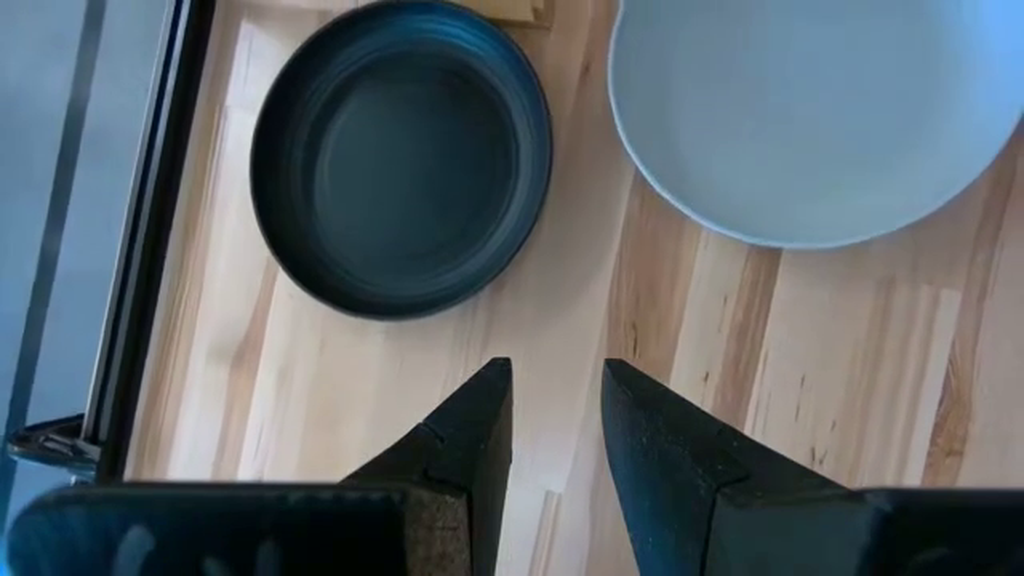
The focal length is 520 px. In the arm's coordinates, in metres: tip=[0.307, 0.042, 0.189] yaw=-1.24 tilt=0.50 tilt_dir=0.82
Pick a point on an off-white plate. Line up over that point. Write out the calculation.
Off-white plate: at (816, 112)
Going straight down, the gripper lands at: (619, 353)
Gap right in the image ≈ 0.109 m
Gap up in the image ≈ 0.131 m
Image right, in the arm's axes = (cos(yaw), sin(yaw)) = (cos(-1.24), sin(-1.24)) = (0.325, -0.946)
Image up, in the arm's axes = (-sin(yaw), cos(yaw)) = (0.946, 0.325)
Move = gap right · image right + gap up · image up = 0.109 · (0.325, -0.946) + 0.131 · (0.946, 0.325) = (0.159, -0.061) m
Goal = tip + move = (0.307, 0.042) + (0.159, -0.061) = (0.466, -0.019) m
Distance to move = √(0.159² + (-0.061)²) = 0.170 m
Lined up already (within 0.02 m)? 0.170 ≥ 0.02, so no
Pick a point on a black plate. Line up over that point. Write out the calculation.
Black plate: at (400, 170)
Going straight down, the gripper lands at: (619, 353)
Gap right in the image ≈ -0.135 m
Gap up in the image ≈ 0.116 m
Image right, in the arm's axes = (cos(yaw), sin(yaw)) = (cos(-1.24), sin(-1.24)) = (0.325, -0.946)
Image up, in the arm's axes = (-sin(yaw), cos(yaw)) = (0.946, 0.325)
Move = gap right · image right + gap up · image up = -0.135 · (0.325, -0.946) + 0.116 · (0.946, 0.325) = (0.066, 0.165) m
Goal = tip + move = (0.307, 0.042) + (0.066, 0.165) = (0.373, 0.207) m
Distance to move = √(0.066² + 0.165²) = 0.178 m
Lined up already (within 0.02 m)? 0.178 ≥ 0.02, so no
